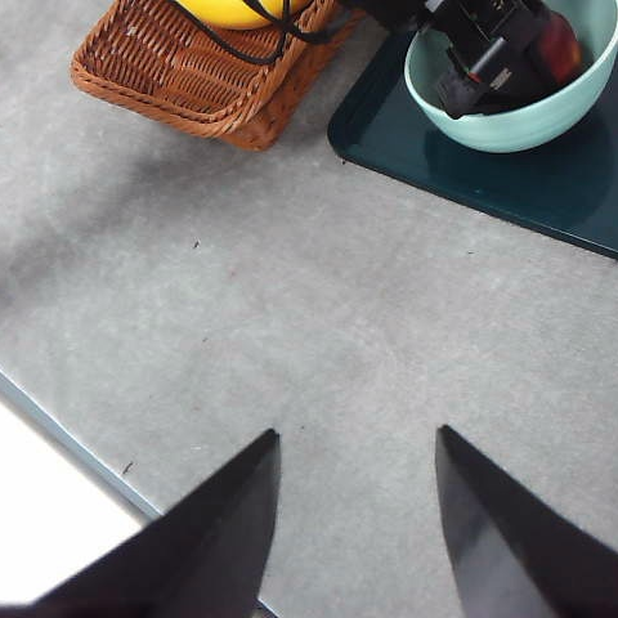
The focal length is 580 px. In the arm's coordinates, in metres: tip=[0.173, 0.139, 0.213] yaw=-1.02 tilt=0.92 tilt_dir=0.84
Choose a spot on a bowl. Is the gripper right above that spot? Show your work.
Bowl: at (532, 125)
Where the gripper would land: (493, 545)
Error right in the picture ~ 0.051 m
Error up in the picture ~ 0.198 m
Picture right, in the arm's axes = (cos(yaw), sin(yaw)) = (cos(-1.02), sin(-1.02)) = (0.523, -0.852)
Picture up, in the arm's axes = (-sin(yaw), cos(yaw)) = (0.852, 0.523)
Move = error right * picture right + error up * picture up = 0.051 * (0.523, -0.852) + 0.198 * (0.852, 0.523) = (0.195, 0.060) m
New position = tip + move = (0.173, 0.139) + (0.195, 0.060) = (0.368, 0.199) m
Distance to move = sqrt(0.195**2 + 0.060**2) = 0.204 m
Lined up (within 0.02 m)? 0.204 >= 0.02, so no
